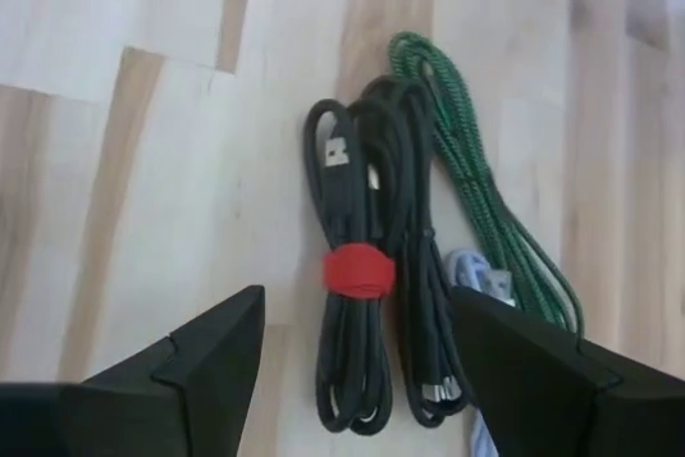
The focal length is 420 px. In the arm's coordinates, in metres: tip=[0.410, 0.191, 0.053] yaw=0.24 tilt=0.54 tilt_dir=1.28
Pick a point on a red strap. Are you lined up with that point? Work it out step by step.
Red strap: at (356, 270)
Spot straight below the gripper: (300, 288)
Error right in the image ≈ 0.014 m
Error up in the image ≈ 0.008 m
Image right, in the arm's axes = (cos(yaw), sin(yaw)) = (cos(0.24), sin(0.24)) = (0.971, 0.238)
Image up, in the arm's axes = (-sin(yaw), cos(yaw)) = (-0.238, 0.971)
Move = error right · image right + error up · image up = 0.014 · (0.971, 0.238) + 0.008 · (-0.238, 0.971) = (0.012, 0.011) m
Target = tip + move = (0.410, 0.191) + (0.012, 0.011) = (0.422, 0.202) m
Distance to move = √(0.012² + 0.011²) = 0.016 m
Lined up (within 0.02 m)? 0.016 < 0.02, so yes
